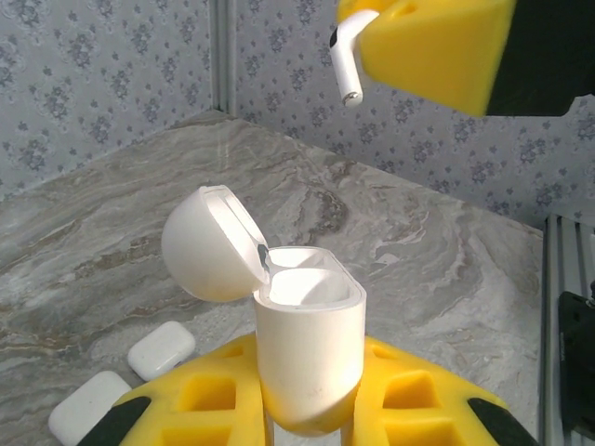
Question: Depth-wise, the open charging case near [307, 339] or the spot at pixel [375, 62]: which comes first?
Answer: Looking at the open charging case near [307, 339] and the spot at pixel [375, 62], what sits nearer the lens is the open charging case near [307, 339].

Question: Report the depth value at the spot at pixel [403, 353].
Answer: Seen from the camera, the spot at pixel [403, 353] lies at a depth of 78 mm.

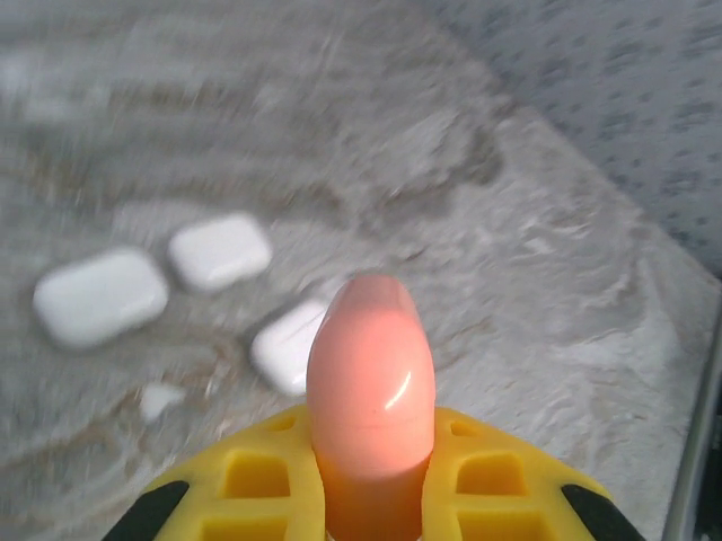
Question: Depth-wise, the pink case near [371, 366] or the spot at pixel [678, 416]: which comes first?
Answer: Looking at the pink case near [371, 366] and the spot at pixel [678, 416], what sits nearer the lens is the pink case near [371, 366].

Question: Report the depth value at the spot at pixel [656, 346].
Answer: Seen from the camera, the spot at pixel [656, 346] lies at a depth of 431 mm.

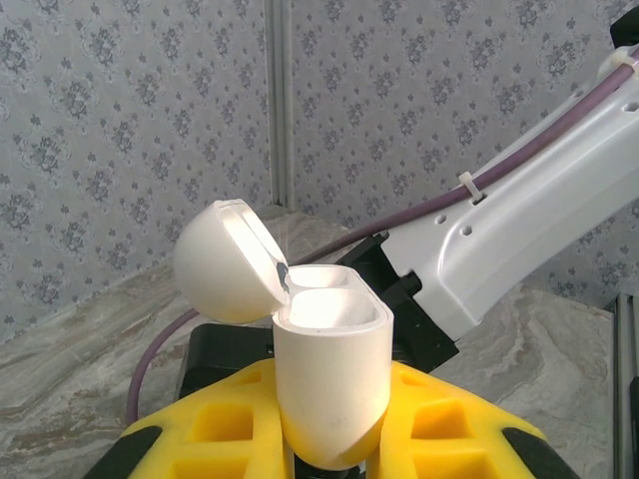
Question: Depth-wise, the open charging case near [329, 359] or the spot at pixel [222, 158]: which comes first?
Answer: Looking at the open charging case near [329, 359] and the spot at pixel [222, 158], what sits nearer the lens is the open charging case near [329, 359].

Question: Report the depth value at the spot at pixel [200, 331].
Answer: Seen from the camera, the spot at pixel [200, 331] lies at a depth of 233 mm.

